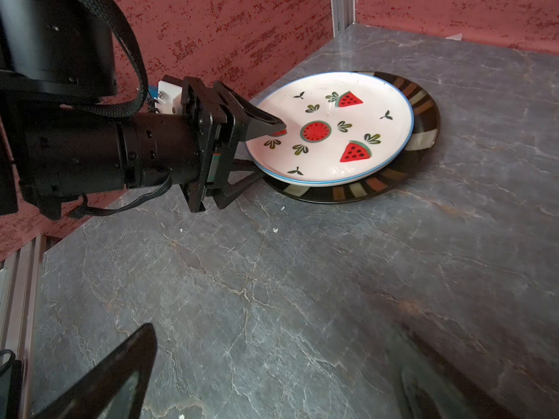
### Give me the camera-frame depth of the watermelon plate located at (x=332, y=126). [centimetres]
approximately 31.1 cm

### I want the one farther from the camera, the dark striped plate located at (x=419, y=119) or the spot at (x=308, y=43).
the spot at (x=308, y=43)

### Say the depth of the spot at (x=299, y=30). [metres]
approximately 0.488 m

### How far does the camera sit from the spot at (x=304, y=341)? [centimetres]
approximately 21.0 cm

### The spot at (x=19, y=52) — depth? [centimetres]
approximately 11.1 cm

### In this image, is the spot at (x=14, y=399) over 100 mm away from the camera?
yes

